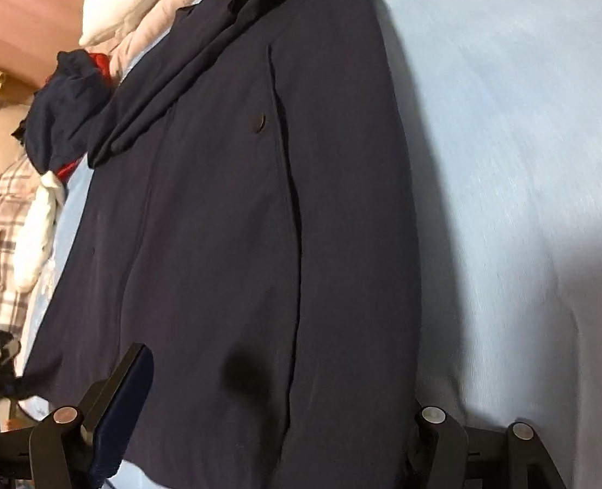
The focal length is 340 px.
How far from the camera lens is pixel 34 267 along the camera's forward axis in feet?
1.779

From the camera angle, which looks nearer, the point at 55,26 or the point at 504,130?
the point at 504,130

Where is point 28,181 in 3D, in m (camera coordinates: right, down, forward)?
(-0.801, -0.203, 0.741)

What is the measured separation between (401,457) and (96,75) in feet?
2.349

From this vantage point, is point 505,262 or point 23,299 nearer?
point 505,262

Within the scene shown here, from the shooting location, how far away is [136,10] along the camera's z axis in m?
0.480

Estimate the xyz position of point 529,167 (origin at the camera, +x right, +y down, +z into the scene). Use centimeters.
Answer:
(7.7, -2.6, 9.0)

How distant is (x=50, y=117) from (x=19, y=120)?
777 mm

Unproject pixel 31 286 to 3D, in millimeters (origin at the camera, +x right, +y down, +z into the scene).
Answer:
(-610, 92, 578)

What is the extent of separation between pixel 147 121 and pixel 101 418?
324 mm

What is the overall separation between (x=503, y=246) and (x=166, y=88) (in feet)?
1.021

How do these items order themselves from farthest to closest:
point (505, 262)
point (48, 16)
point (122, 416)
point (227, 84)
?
1. point (48, 16)
2. point (227, 84)
3. point (505, 262)
4. point (122, 416)

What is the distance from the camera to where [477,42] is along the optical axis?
109 mm

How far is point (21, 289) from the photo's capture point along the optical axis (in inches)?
23.29

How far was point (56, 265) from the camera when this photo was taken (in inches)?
18.60

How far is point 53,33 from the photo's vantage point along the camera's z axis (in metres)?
0.808

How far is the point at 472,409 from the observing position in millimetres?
85

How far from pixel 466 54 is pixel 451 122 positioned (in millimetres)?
36

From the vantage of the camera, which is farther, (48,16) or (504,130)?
(48,16)

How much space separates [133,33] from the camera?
0.530 m

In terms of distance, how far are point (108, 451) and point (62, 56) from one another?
32.00 inches

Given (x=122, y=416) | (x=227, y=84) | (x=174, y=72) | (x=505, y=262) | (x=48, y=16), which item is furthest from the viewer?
(x=48, y=16)

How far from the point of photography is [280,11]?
220mm
